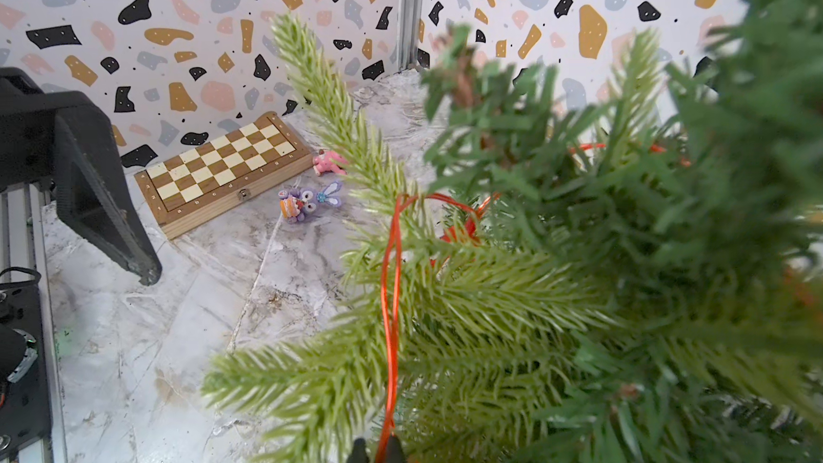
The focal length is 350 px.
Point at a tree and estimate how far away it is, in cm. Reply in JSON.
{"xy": [634, 334], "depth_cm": 9.8}
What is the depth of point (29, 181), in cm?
17.7
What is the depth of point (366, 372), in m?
0.099
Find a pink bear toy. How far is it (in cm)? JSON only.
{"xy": [325, 165], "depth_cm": 57.2}
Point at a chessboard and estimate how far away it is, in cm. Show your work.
Pixel: (192, 187)
Edges: (150, 208), (297, 134)
Size in pixels = √((297 - 150)² + (208 - 134)²) = 165 px
Physical size ≈ 24.3 cm
Depth = focal length × physical size / size in pixels = 350 × 24.3 / 165 = 51.5 cm
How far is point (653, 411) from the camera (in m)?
0.093
